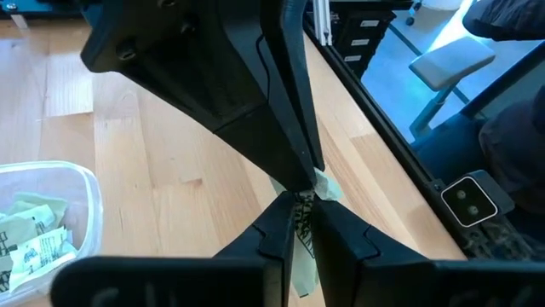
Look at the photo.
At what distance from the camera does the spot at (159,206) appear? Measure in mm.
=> 257 mm
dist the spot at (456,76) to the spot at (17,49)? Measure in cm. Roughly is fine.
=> 68 cm
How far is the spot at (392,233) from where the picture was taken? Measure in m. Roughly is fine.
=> 0.28 m
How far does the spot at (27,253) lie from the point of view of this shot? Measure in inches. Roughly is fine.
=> 8 in
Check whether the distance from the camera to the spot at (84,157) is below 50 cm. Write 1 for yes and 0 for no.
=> 1
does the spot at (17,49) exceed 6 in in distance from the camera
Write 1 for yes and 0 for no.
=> 1
